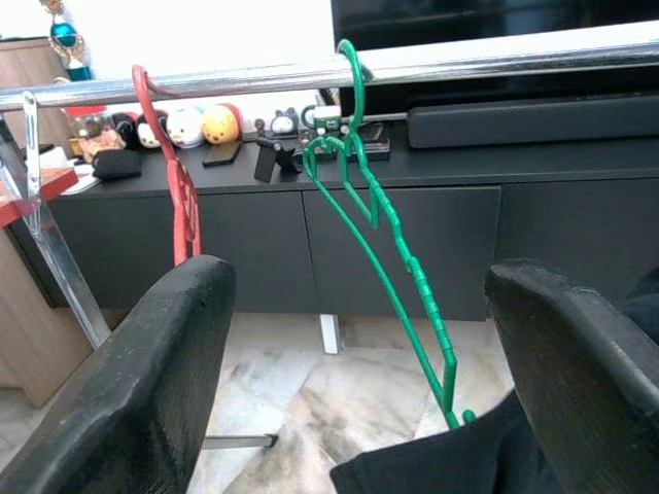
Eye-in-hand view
Which is farther away in this picture, the surface at <267, 203> or the surface at <195, 449>? -> The surface at <267, 203>.
Tell me how far it is between the surface at <500, 126> and the surface at <621, 44>. Answer in cm. No need to be exact. Spell it out. -> Sixty-nine centimetres.
Under 230 centimetres from the camera, the surface at <381, 359>? Write 1 for yes and 0 for no. -> 1
What's the depth of the surface at <249, 182> in this frame in cm? No need to be exact. Spell it out. -> Eighty-nine centimetres.
